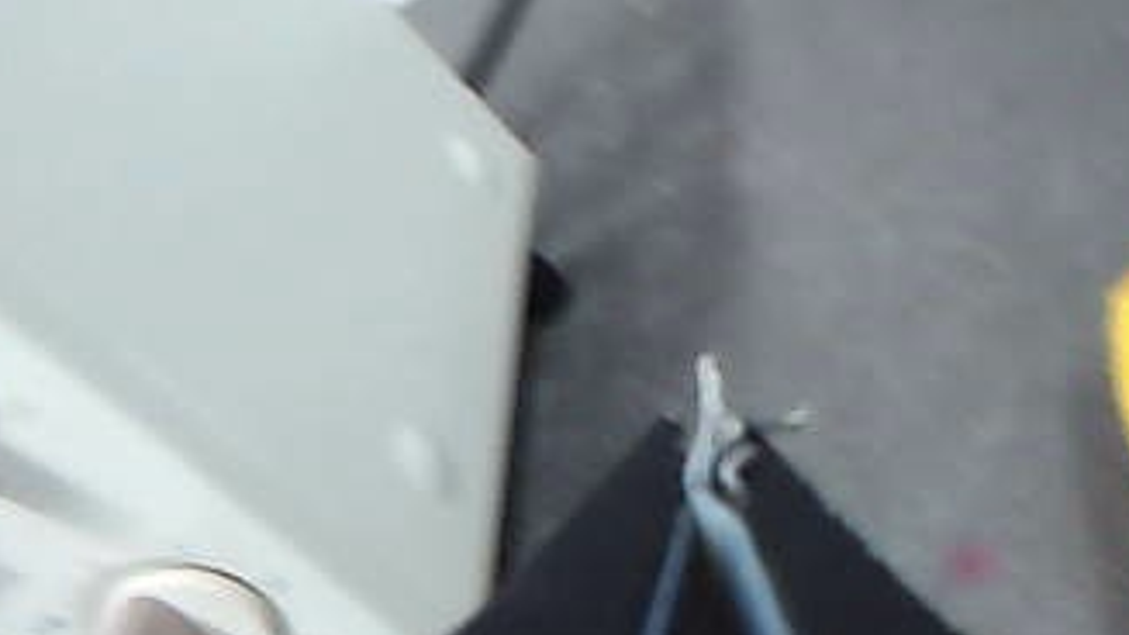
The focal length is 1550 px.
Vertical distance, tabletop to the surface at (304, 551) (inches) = 3.2
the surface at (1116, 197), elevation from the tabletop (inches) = 0.0
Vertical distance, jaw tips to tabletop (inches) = 5.7
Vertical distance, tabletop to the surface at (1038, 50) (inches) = 0.0
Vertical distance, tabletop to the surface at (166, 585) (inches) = 3.7
